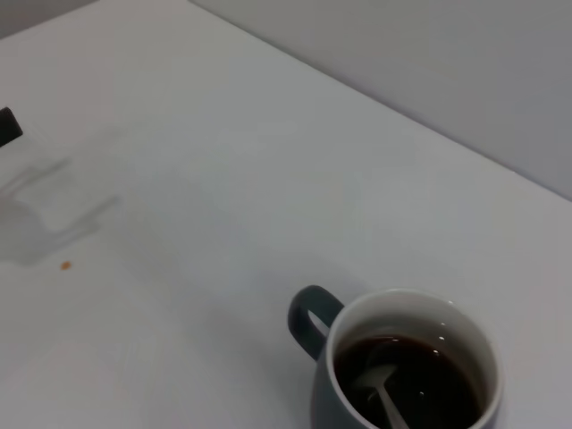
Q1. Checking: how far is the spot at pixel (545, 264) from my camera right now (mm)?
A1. The camera is 388 mm from the spot at pixel (545, 264).

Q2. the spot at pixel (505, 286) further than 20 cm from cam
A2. Yes.

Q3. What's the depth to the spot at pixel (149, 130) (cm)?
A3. The camera is 49.1 cm from the spot at pixel (149, 130).

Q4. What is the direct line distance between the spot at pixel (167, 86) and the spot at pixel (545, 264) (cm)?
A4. About 37.5 cm, straight-line.

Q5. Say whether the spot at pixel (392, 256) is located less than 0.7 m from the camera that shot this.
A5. Yes.

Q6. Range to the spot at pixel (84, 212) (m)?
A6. About 0.424 m.

